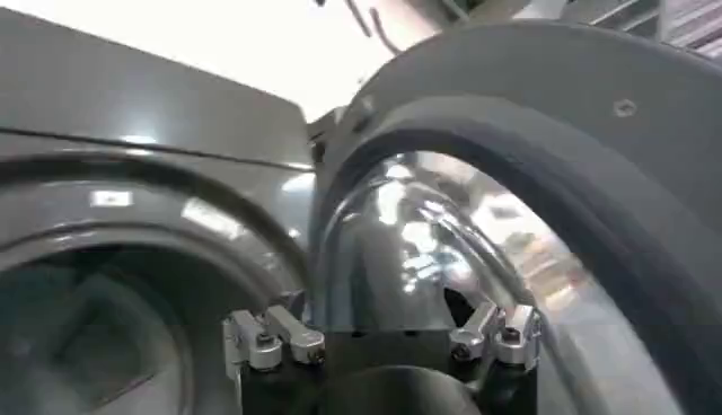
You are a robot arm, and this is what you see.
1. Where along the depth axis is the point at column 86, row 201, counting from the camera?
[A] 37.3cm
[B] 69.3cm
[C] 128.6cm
A
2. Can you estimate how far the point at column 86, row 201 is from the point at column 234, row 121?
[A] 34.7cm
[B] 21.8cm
B
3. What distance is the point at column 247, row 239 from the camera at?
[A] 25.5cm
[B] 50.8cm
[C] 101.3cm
B
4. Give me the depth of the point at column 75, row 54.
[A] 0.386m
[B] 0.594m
A
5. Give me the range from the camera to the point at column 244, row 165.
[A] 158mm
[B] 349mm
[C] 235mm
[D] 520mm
D
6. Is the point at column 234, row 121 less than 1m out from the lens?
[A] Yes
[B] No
A
